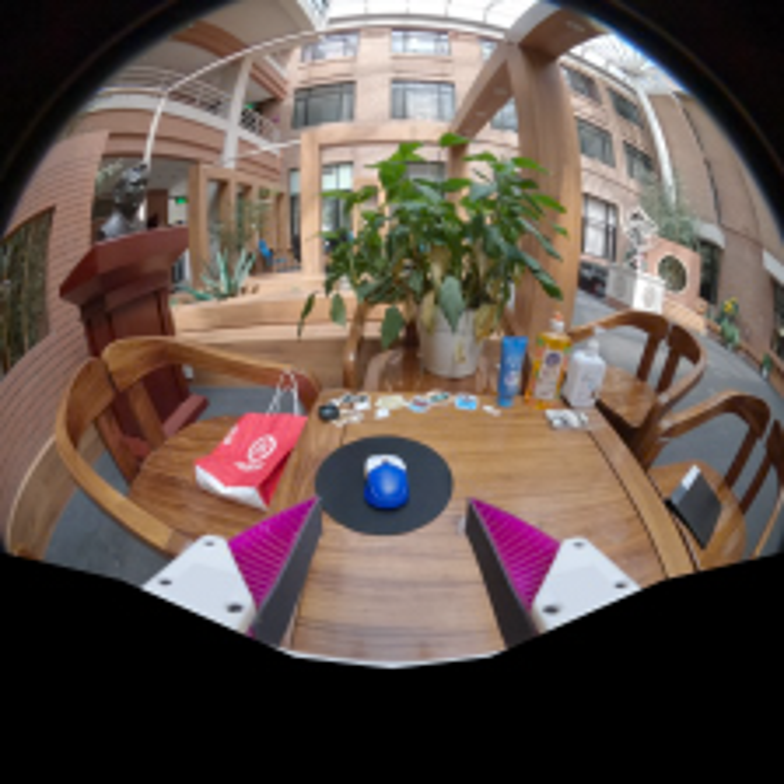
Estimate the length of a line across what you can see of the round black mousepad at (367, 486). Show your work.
Real span: about 20.6 cm
Edge pixels: (316, 486), (449, 486)
Span in pixels = 449 - 316 = 133 px
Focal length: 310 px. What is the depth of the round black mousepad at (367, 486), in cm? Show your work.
Depth = focal length * real span / span in pixels = 310 * 20.6 / 133 = 48.0 cm
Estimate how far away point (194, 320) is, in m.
2.09
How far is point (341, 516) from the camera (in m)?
0.40
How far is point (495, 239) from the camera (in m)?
0.78
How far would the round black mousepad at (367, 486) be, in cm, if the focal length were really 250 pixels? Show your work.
Depth = focal length * real span / span in pixels = 250 * 20.6 / 133 = 38.7 cm
